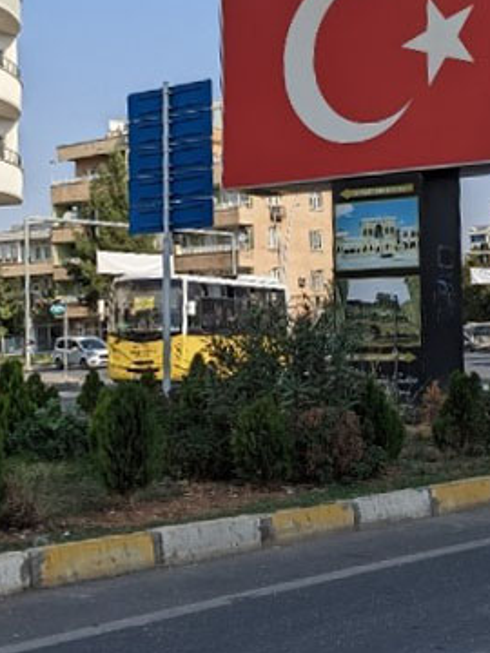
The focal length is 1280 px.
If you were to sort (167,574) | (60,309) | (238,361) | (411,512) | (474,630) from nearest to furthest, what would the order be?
(474,630)
(167,574)
(411,512)
(238,361)
(60,309)

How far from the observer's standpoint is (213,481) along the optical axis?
11.4 metres

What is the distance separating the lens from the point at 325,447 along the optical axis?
437 inches

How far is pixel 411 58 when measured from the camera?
61.6ft

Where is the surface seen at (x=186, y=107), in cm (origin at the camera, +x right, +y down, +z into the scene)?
(-88, -327, 1914)

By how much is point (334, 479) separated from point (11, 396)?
184 inches

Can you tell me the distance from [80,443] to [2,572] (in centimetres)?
588

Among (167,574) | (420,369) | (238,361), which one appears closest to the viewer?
(167,574)

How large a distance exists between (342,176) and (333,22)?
2.46m

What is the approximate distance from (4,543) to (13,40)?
3943cm

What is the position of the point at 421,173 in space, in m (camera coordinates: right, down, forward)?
(2.60, -2.25, 18.63)

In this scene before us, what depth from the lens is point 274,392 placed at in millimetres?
11695

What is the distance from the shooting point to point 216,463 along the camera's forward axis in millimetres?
11419

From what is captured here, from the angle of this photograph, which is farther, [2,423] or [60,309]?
[60,309]

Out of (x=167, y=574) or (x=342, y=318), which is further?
(x=342, y=318)

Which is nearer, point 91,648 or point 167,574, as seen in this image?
point 91,648

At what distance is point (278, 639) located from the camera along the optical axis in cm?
622

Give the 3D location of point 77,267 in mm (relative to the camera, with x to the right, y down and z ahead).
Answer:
(-8632, -3075, 67115)

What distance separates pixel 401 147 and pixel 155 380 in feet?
22.4

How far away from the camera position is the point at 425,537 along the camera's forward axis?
9164mm

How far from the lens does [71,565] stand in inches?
318

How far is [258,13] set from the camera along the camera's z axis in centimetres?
2063

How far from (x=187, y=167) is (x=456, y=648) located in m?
13.9
